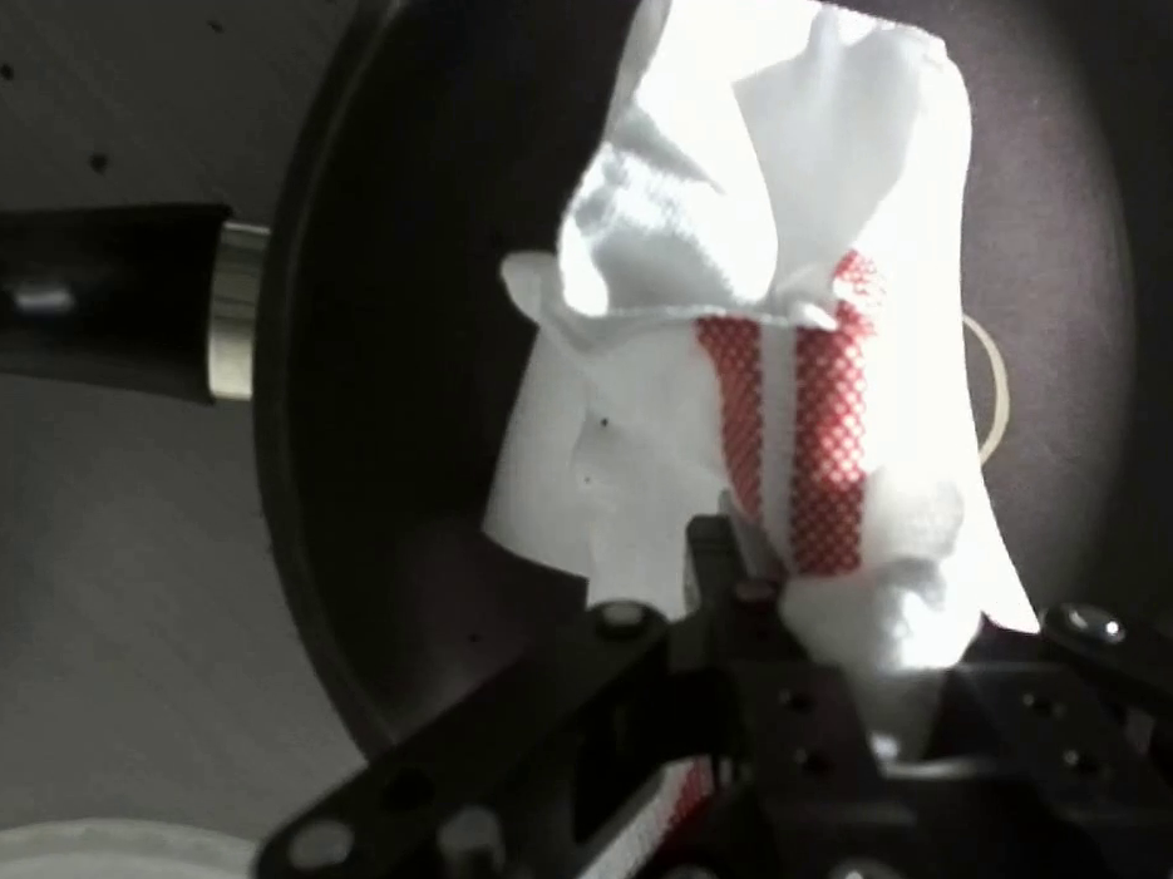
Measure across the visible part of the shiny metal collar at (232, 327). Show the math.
Actual size ~ 3.8 cm
Edges: (225, 398), (244, 224)
Size in pixels = sqrt((244 - 225)**2 + (398 - 224)**2) = 175 px
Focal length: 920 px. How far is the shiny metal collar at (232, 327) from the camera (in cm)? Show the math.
Depth = focal length * actual size / size in pixels = 920 * 3.8 / 175 = 20.0 cm
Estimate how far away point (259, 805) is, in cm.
27.8
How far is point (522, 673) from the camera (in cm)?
10.9
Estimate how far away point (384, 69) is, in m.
0.18
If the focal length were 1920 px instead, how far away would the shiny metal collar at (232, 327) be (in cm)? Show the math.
Depth = focal length * actual size / size in pixels = 1920 * 3.8 / 175 = 41.7 cm
